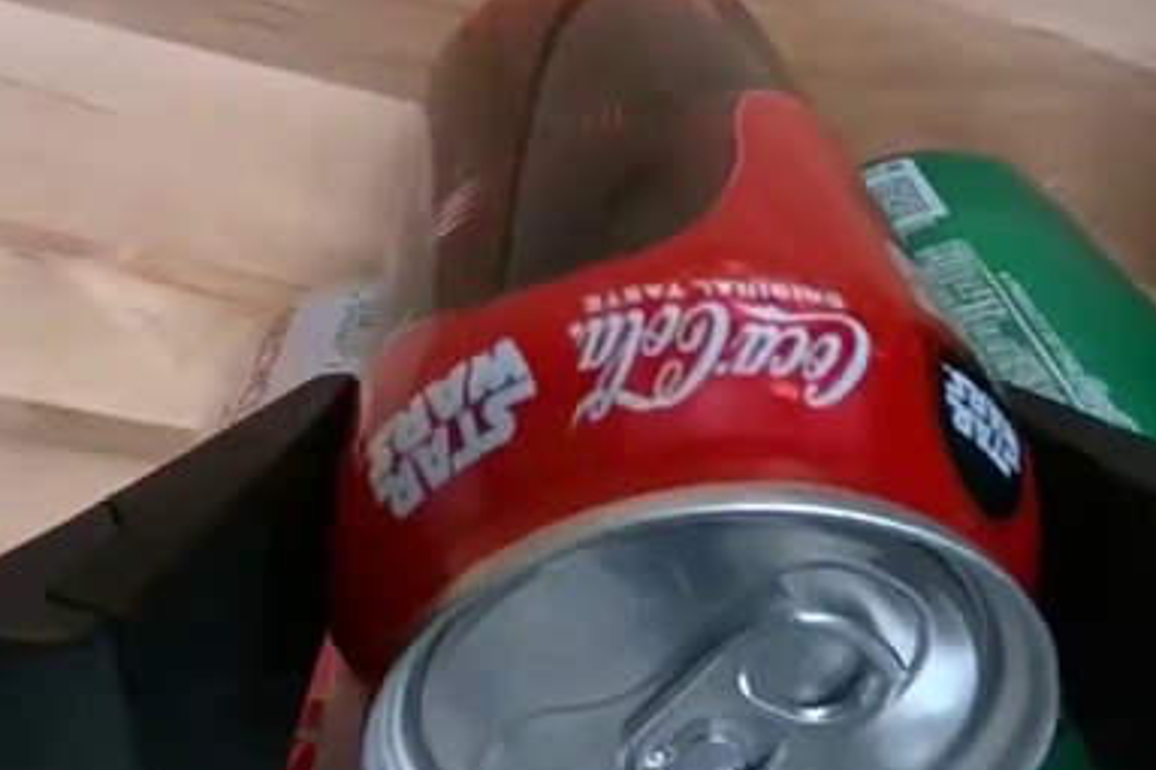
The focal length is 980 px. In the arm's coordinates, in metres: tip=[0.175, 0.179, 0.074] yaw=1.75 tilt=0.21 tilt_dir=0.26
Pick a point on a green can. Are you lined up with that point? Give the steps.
Green can: pixel (1072, 321)
Where the gripper would land: (690, 412)
Gap right in the image ≈ 0.056 m
Gap up in the image ≈ -0.007 m (as if seen from straight overhead; perspective puts the point's pixel above the landing spot)
Image right, in the arm's axes = (cos(yaw), sin(yaw)) = (cos(1.75), sin(1.75)) = (-0.178, 0.984)
Image up, in the arm's axes = (-sin(yaw), cos(yaw)) = (-0.984, -0.178)
Move = gap right × image right + gap up × image up = 0.056 × (-0.178, 0.984) + (-0.007) × (-0.984, -0.178) = (-0.003, 0.056) m
New position = tip + move = (0.175, 0.179) + (-0.003, 0.056) = (0.172, 0.235) m
Distance to move = √((-0.003)² + 0.056²) = 0.056 m
Lined up (within 0.02 m)? 0.056 ≥ 0.02, so no
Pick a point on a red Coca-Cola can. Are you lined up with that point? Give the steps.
Red Coca-Cola can: pixel (686, 520)
Where the gripper would land: (690, 412)
Gap right in the image ≈ -0.005 m
Gap up in the image ≈ 0.022 m (as if seen from straight overhead; perspective puts the point's pixel below the landing spot)
Image right, in the arm's axes = (cos(yaw), sin(yaw)) = (cos(1.75), sin(1.75)) = (-0.178, 0.984)
Image up, in the arm's axes = (-sin(yaw), cos(yaw)) = (-0.984, -0.178)
Move = gap right × image right + gap up × image up = -0.005 × (-0.178, 0.984) + 0.022 × (-0.984, -0.178) = (-0.021, -0.009) m
New position = tip + move = (0.175, 0.179) + (-0.021, -0.009) = (0.154, 0.170) m
Distance to move = √((-0.021)² + (-0.009)²) = 0.023 m
Lined up (within 0.02 m)? 0.023 ≥ 0.02, so no
